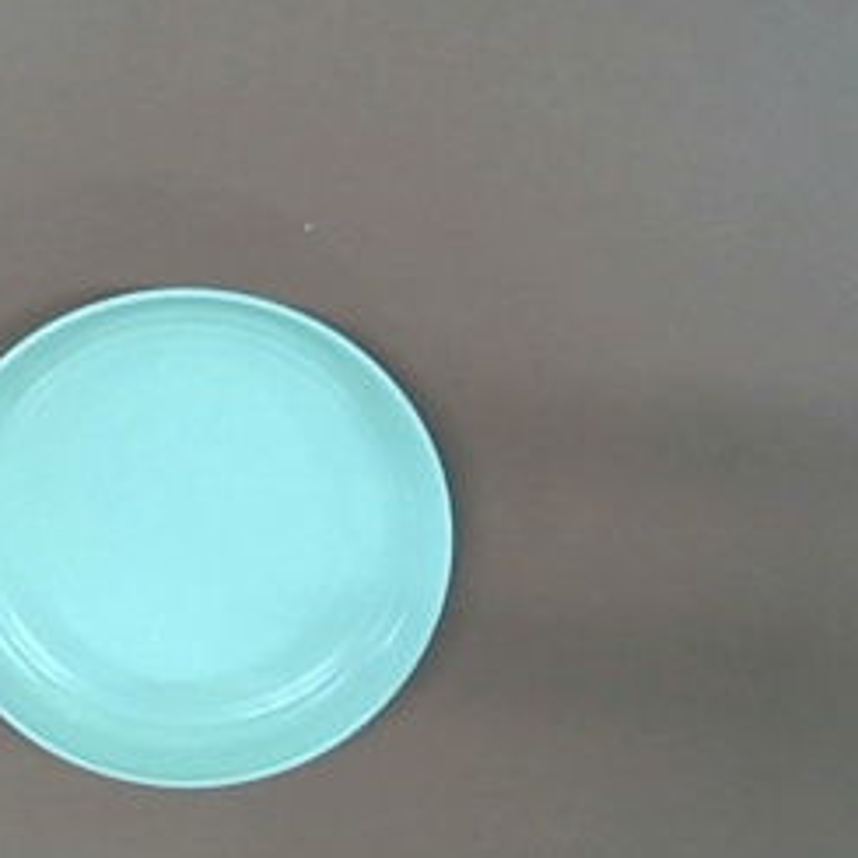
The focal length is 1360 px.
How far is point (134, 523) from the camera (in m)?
0.529
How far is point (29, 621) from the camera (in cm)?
53.5
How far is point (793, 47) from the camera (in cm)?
48.7
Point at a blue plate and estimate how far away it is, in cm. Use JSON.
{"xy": [190, 499], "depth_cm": 52.7}
